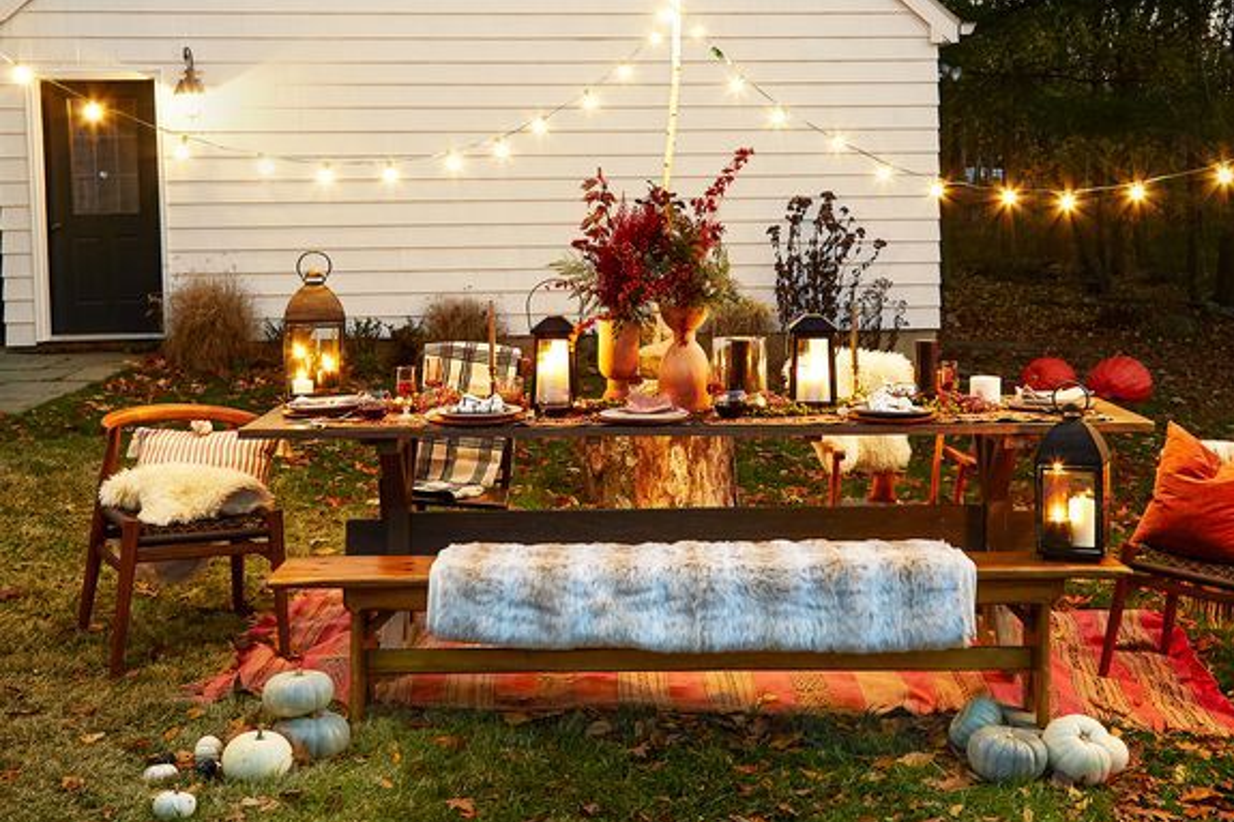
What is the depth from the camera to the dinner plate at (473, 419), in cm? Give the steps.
Opposite edges: (425, 419), (524, 418)
True size across the line of sight ≈ 31.6 cm
Apparent size = sqrt((524 - 425)^2 + (419 - 418)^2) = 99 px
Focal length ≈ 1520 px
Depth = focal length * true size / apparent size = 1520 * 31.6 / 99 = 485.2 cm
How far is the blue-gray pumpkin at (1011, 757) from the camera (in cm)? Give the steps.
Opposite edges: (965, 753), (1047, 753)
True size across the line of sight ≈ 22.9 cm
Apparent size = 1047 - 965 = 82 px
Depth = focal length * true size / apparent size = 1520 * 22.9 / 82 = 424.5 cm
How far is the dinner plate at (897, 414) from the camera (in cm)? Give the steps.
Opposite edges: (849, 414), (935, 415)
True size across the line of sight ≈ 27.6 cm
Apparent size = sqrt((935 - 849)^2 + (415 - 414)^2) = 86 px
Depth = focal length * true size / apparent size = 1520 * 27.6 / 86 = 487.8 cm
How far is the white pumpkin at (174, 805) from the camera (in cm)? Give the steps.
Opposite edges: (151, 805), (197, 805)
True size across the line of sight ≈ 12.0 cm
Apparent size = 197 - 151 = 46 px
Depth = focal length * true size / apparent size = 1520 * 12.0 / 46 = 396.5 cm
